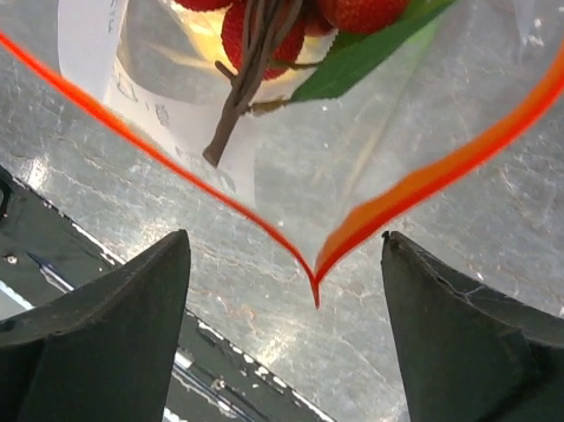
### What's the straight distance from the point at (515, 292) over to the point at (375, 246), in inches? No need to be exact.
Approximately 4 in.

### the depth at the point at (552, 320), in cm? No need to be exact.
The point at (552, 320) sits about 8 cm away.

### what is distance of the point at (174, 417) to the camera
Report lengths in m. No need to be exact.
0.46 m.

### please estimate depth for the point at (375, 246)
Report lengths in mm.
It's 340 mm away.

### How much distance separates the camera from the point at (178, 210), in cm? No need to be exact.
38 cm, roughly.

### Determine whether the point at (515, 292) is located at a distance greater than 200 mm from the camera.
yes

